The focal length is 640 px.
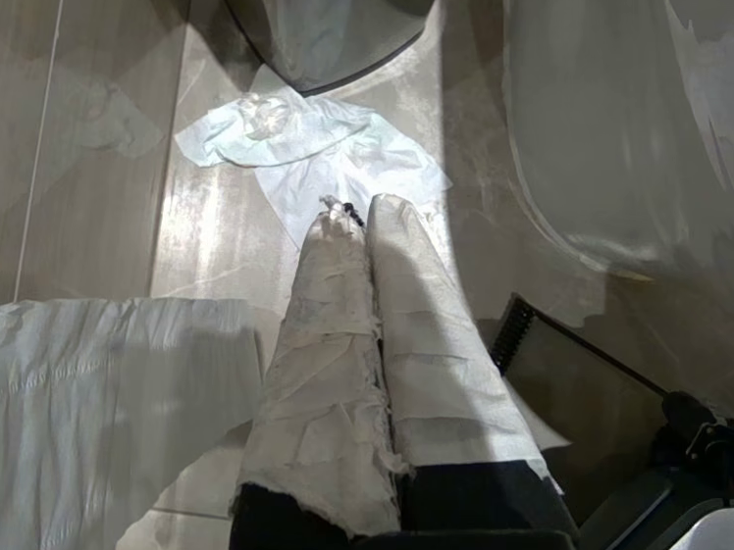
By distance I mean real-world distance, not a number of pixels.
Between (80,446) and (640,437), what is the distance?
0.601 m

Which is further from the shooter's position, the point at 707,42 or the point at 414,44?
the point at 414,44

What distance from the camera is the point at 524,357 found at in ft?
2.219

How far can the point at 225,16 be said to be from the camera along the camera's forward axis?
671mm

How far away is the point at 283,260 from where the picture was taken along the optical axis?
656 millimetres

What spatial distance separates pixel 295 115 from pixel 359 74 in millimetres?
80

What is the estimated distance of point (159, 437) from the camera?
0.305m

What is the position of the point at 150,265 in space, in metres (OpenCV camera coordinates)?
(-0.220, -0.010, 0.636)

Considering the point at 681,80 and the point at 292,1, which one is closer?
the point at 681,80

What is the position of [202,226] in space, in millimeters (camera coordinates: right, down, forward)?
(-170, -50, 652)

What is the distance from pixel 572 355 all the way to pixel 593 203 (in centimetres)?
16.2

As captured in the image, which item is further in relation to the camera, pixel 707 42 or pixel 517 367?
pixel 517 367

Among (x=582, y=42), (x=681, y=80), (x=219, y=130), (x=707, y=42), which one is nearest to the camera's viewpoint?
(x=707, y=42)

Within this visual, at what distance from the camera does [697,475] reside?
18.45 inches

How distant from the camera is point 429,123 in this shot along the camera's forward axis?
0.675 m

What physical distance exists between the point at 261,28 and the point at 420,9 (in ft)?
0.490

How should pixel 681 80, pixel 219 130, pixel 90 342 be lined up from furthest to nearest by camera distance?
pixel 219 130
pixel 681 80
pixel 90 342

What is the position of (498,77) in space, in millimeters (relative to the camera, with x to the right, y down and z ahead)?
(137, -207, 684)

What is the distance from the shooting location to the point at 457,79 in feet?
2.232

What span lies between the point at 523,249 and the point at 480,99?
16.3 centimetres

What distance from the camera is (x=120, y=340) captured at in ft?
0.785

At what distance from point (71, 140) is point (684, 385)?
0.625 meters

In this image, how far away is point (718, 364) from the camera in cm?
69.8
